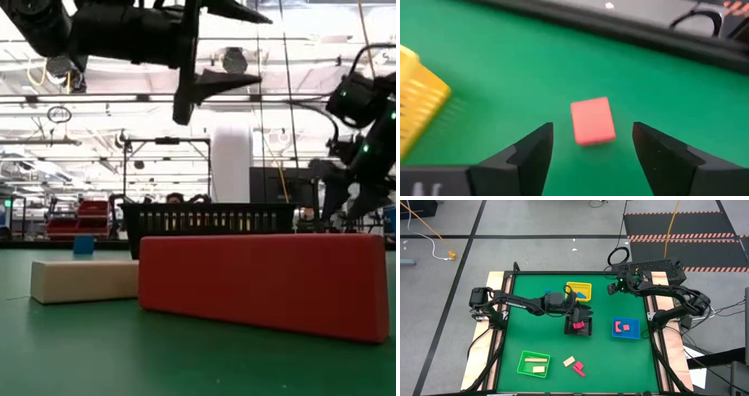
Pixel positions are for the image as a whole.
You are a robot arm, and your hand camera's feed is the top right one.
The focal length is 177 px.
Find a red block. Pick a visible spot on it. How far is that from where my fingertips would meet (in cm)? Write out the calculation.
Where the fingertips would meet: pixel (592, 129), depth ≈ 10.9 cm
Red block: pixel (592, 121), depth ≈ 13.3 cm
Forward = object depth - fingertip depth = 13.3 - 10.9 = 2.4 cm
Right of the fingertips ≈ 0.2 cm
Down from the fingertips ≈ -0.2 cm
Straight-line distance = √(forward² + right² + down²) = √(2.4² + 0.2² + (-0.2)²) = 2.4 cm
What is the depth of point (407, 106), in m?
0.151
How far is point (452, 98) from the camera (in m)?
0.189
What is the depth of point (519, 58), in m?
0.198
